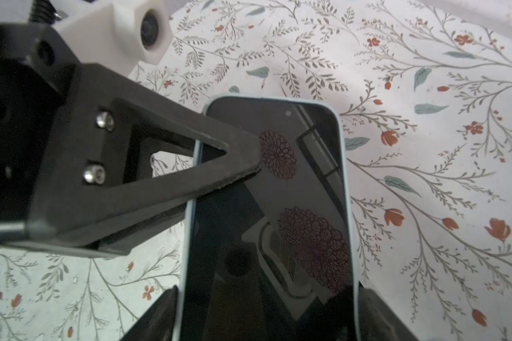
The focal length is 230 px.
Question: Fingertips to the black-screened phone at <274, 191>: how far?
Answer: 1.7 in

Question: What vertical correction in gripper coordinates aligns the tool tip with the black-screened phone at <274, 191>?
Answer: 1.3 in up

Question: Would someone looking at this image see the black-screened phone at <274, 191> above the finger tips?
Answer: yes

